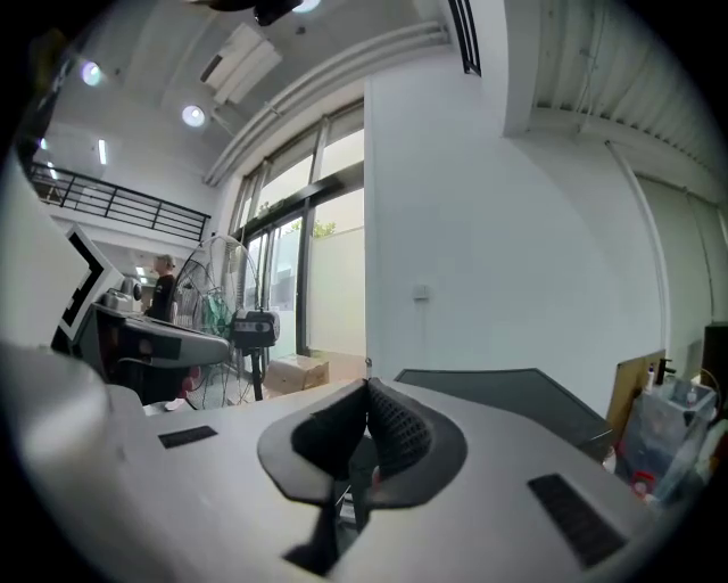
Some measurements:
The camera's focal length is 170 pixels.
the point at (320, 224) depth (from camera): 1.95 m
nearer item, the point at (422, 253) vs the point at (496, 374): the point at (496, 374)
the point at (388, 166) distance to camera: 1.29 m
